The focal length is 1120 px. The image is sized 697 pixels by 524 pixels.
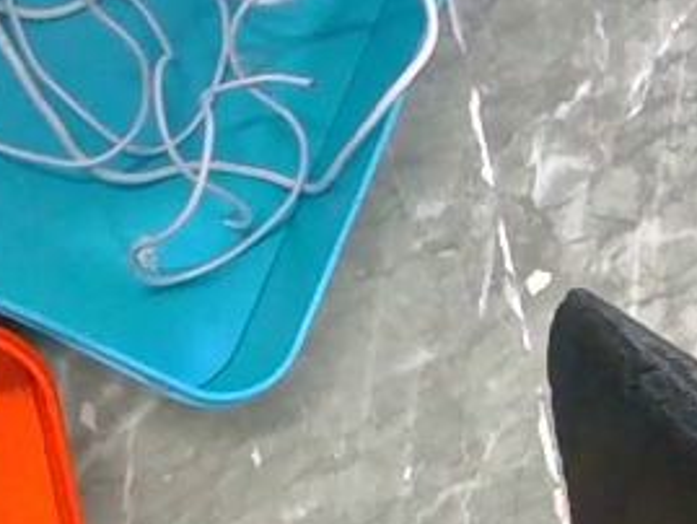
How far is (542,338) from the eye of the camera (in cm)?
35.6

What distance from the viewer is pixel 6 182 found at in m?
0.294

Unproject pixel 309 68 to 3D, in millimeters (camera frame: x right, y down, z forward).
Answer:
(-12, -58, 328)

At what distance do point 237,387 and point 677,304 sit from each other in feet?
0.558

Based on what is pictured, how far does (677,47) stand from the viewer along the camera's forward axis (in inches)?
15.07

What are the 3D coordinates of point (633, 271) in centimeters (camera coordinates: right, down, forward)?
(9.3, 0.2, 37.0)

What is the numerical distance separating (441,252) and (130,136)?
0.335 ft

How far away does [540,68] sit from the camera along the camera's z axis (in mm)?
362

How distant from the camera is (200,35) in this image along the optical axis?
316mm

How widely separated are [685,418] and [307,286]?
0.589 feet

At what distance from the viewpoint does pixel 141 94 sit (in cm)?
30.9

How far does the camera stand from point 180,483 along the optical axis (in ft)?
1.021

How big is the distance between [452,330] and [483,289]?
17 mm

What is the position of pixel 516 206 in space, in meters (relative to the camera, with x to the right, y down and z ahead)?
(0.053, -0.018, 0.355)

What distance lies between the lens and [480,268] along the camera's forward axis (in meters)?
0.349

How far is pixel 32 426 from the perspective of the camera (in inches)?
11.57
